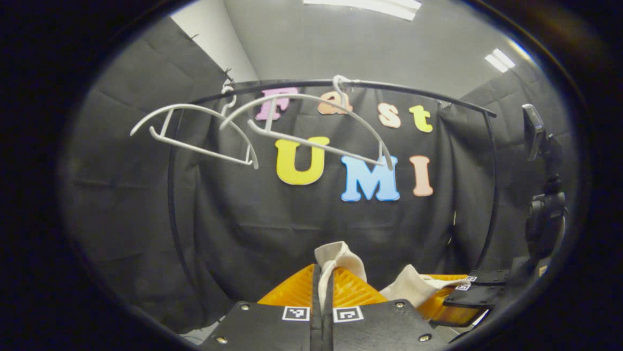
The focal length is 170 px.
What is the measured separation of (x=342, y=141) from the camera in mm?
1026

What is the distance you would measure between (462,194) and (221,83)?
197.6 cm

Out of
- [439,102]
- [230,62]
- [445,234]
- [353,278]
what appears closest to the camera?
[353,278]

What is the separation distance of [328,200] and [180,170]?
0.874 metres

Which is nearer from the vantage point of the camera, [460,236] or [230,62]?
[460,236]

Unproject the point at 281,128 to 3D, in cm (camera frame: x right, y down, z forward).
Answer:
(-20.1, -35.8, 109.8)

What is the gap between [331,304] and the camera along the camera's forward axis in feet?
0.237

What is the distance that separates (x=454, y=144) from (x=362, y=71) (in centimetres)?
187.7

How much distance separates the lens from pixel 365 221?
898 mm

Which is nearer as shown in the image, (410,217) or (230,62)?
(410,217)

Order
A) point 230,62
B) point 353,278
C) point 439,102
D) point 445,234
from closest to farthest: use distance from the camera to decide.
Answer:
point 353,278
point 445,234
point 439,102
point 230,62

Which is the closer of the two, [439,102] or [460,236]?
[460,236]

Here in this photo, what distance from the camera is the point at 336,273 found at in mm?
116

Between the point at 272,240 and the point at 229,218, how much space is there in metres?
0.276

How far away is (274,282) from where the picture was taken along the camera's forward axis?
0.837 metres

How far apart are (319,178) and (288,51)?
212.7 cm

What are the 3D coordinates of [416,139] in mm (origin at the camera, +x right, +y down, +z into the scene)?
(684, -274, 947)

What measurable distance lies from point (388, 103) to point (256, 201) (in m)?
1.115

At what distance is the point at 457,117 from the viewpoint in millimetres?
847

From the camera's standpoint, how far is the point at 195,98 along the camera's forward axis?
83.5 centimetres

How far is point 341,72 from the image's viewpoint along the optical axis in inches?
82.38

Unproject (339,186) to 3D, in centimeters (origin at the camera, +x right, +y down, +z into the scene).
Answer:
(15.3, 6.8, 94.2)

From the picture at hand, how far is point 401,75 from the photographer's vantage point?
180.2 centimetres
